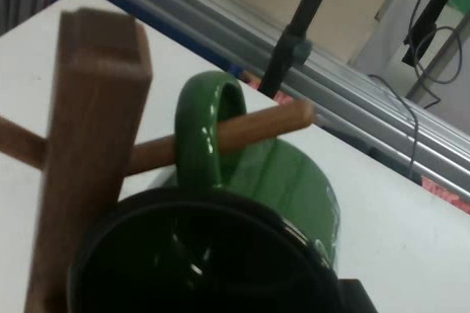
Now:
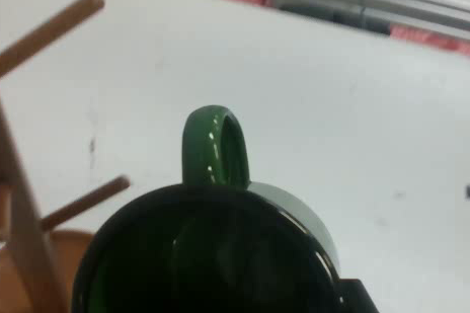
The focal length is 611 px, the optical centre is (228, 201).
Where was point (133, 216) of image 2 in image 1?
moved
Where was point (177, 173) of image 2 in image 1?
hidden
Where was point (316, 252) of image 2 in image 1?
moved
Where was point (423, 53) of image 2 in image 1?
out of view
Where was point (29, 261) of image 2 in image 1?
out of view
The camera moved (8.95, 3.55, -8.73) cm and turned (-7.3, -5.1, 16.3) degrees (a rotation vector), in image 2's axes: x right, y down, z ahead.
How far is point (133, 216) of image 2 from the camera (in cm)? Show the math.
Match in image 1: it moved, so can't triangulate
Depth by eye ≈ 18.5 cm
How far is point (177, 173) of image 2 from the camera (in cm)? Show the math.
Match in image 1: hidden, so can't triangulate
Depth by eye ≈ 60.3 cm
